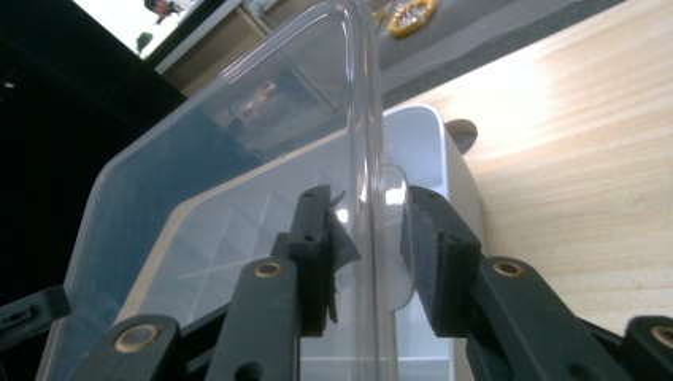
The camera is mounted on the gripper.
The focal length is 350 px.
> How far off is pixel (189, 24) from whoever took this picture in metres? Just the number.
1.271
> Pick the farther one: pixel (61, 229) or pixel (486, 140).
pixel (61, 229)
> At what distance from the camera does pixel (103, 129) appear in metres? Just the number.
1.287
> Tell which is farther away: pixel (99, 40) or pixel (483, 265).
pixel (99, 40)
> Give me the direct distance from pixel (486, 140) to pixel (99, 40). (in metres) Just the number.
1.510
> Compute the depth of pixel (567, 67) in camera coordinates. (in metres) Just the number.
0.271
